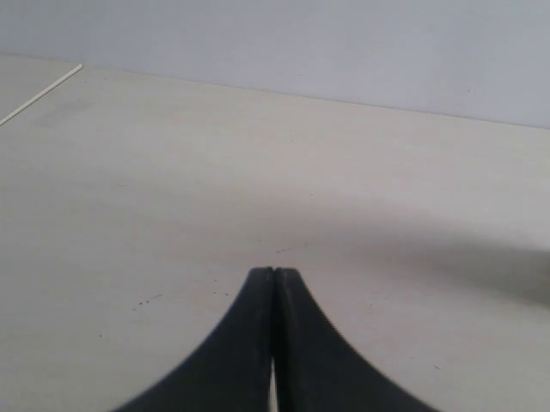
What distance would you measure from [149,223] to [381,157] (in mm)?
285

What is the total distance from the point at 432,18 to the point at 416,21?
0.020 metres

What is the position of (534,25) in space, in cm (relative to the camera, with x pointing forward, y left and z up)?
(54.5, -33.3, 20.7)

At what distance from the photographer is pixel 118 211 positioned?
0.392 metres

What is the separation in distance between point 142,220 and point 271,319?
0.316 m

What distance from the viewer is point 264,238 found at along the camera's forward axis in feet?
1.253

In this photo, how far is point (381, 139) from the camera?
1.806 ft

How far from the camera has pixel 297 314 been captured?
90 mm

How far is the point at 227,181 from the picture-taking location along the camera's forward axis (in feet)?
1.458

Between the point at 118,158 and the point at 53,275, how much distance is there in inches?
6.46

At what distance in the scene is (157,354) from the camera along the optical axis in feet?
0.934

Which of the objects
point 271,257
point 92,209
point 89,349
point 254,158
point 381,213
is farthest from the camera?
point 254,158

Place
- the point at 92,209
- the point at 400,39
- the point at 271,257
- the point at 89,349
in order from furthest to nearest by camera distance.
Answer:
1. the point at 400,39
2. the point at 92,209
3. the point at 271,257
4. the point at 89,349

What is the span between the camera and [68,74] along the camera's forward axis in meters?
0.611

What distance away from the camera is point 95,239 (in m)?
0.362

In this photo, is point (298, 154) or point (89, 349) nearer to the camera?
point (89, 349)

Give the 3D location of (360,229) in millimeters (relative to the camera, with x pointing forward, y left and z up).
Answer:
(404, -83, -41)

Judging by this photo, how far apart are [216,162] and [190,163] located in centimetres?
2.9

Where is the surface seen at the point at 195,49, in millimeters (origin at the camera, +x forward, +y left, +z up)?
(608, 111, 197)

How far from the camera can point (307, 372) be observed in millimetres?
69

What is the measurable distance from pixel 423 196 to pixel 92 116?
0.402 m

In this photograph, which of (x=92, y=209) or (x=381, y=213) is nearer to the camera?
(x=92, y=209)

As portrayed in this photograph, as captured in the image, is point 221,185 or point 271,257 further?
point 221,185
